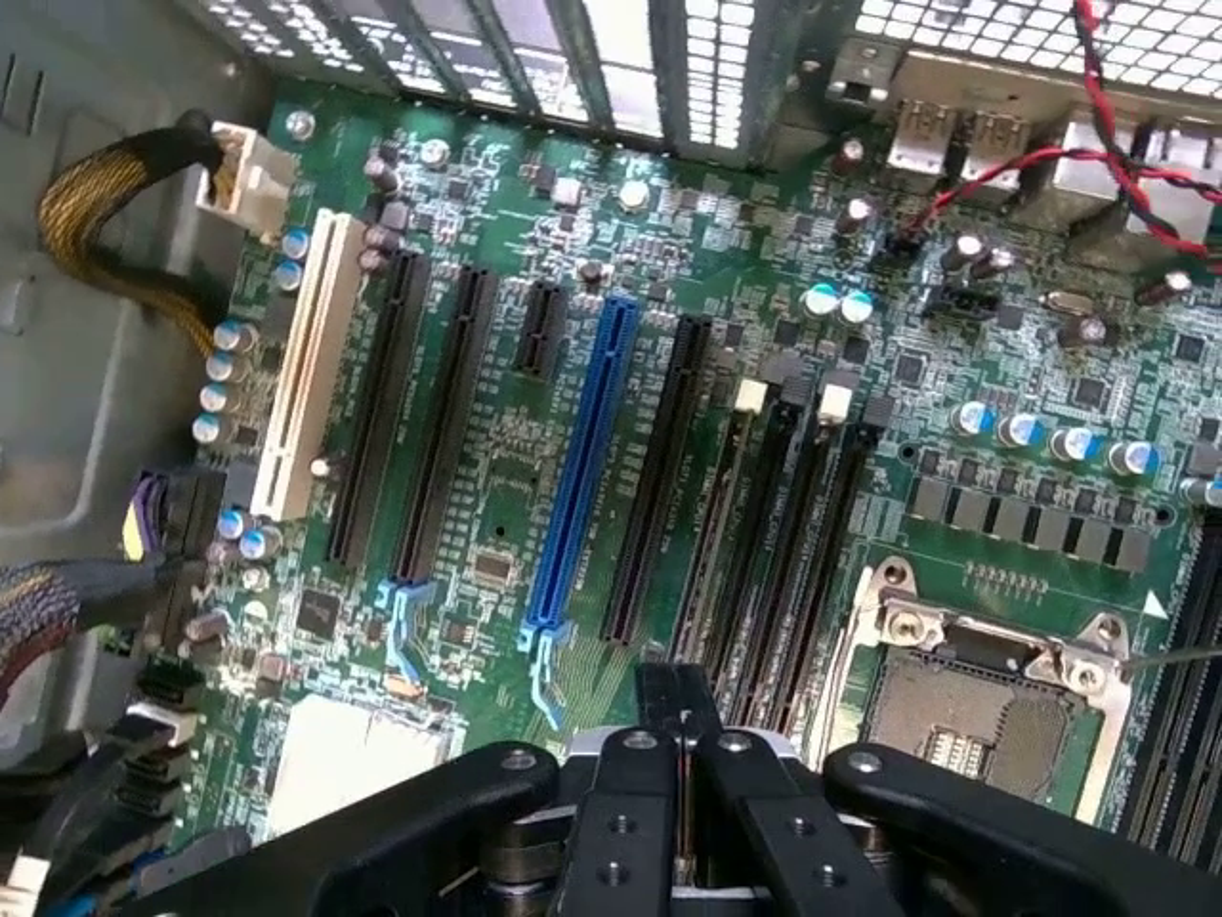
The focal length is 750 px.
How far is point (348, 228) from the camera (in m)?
0.201
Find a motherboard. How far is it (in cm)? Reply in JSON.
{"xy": [566, 409], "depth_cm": 21.0}
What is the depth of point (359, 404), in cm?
20.6
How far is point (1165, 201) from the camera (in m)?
0.163
